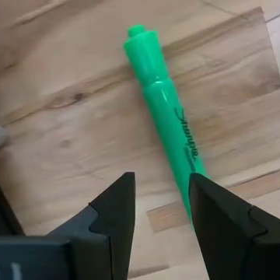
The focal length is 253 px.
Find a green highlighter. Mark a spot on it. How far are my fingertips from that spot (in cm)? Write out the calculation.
Where the fingertips would meet: at (165, 186), depth ≈ 11.0 cm
Green highlighter: at (163, 123), depth ≈ 13.3 cm
Ahead = object depth − fingertip depth = 13.3 − 11.0 = 2.3 cm
Right of the fingertips ≈ 0.1 cm
Down from the fingertips ≈ -2.9 cm
Straight-line distance = √(ahead² + right² + down²) = √(2.3² + 0.1² + (-2.9)²) = 3.7 cm
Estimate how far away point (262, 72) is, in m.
0.13
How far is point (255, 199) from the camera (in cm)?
15.2
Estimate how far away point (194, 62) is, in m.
0.14
